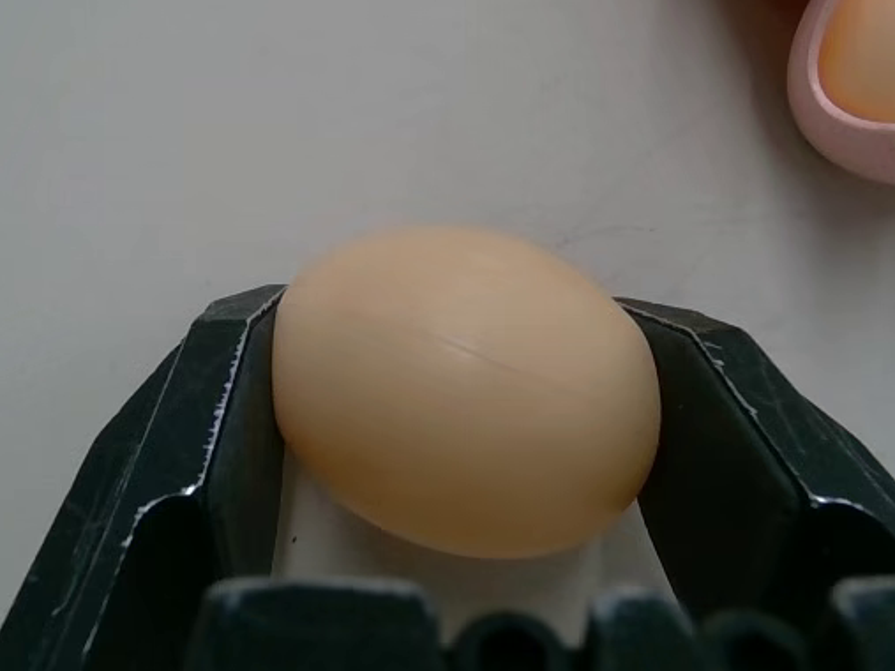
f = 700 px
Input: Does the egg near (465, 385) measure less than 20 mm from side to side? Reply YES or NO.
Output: NO.
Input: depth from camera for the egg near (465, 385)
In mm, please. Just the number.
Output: 71
